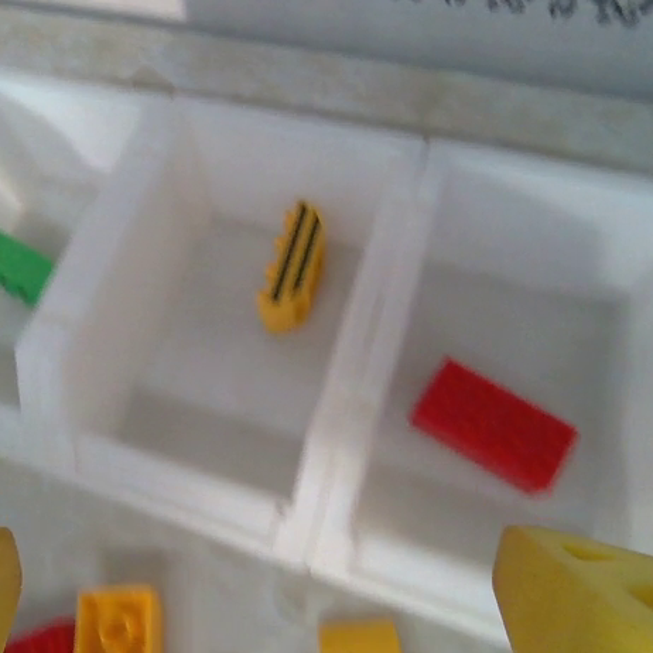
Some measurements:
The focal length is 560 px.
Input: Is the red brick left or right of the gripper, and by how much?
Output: 4 inches to the right
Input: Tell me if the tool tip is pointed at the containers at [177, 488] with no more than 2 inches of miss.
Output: no
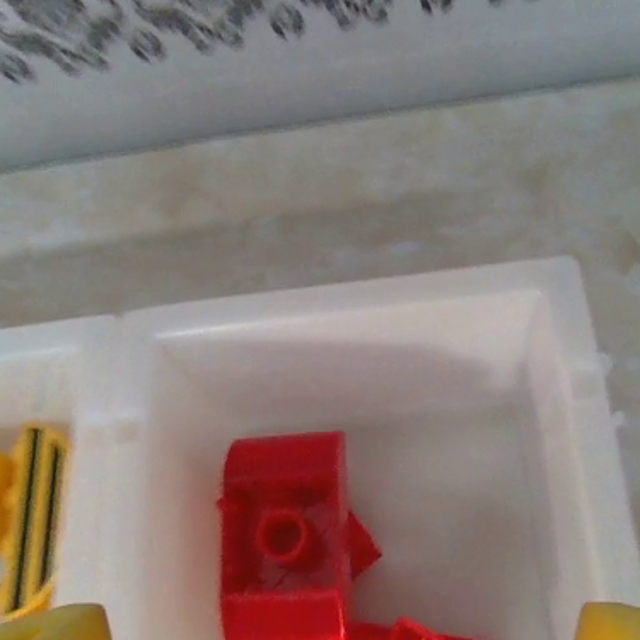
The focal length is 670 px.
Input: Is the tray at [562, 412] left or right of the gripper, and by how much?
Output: 2 inches to the right
